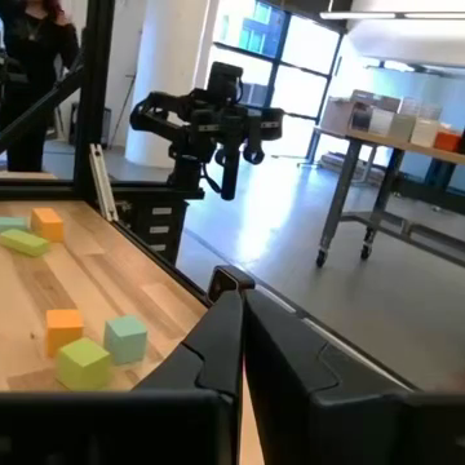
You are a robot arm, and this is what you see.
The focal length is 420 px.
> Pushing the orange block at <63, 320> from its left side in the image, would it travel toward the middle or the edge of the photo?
The middle.
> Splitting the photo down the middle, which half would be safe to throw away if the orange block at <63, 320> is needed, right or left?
Right.
